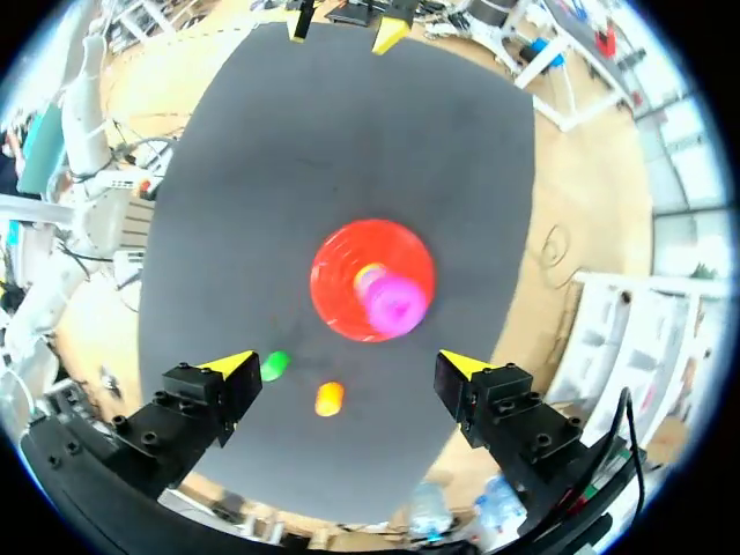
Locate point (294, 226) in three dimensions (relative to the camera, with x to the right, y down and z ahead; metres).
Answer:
(-0.093, -0.066, 0.353)

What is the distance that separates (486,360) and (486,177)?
1.013 ft

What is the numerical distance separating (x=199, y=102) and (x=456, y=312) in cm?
63.6

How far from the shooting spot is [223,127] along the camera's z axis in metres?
0.342

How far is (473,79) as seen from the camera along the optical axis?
33.8 centimetres

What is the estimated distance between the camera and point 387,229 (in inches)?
13.10

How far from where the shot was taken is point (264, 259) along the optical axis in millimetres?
357

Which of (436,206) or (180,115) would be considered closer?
(436,206)

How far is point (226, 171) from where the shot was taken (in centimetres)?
34.8

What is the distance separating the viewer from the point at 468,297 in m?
0.354

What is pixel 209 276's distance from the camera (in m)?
0.360

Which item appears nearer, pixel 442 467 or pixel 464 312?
pixel 464 312

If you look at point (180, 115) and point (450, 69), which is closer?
point (450, 69)

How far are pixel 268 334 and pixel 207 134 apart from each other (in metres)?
0.383

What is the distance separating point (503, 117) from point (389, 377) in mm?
523

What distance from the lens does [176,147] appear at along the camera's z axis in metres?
0.345

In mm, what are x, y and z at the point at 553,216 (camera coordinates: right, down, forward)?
(1057, -289, 981)

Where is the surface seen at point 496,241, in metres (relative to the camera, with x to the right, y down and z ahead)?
(0.226, -0.047, 0.349)

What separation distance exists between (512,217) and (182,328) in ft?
2.056

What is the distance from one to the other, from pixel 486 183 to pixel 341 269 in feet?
0.900

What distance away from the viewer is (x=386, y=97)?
339mm
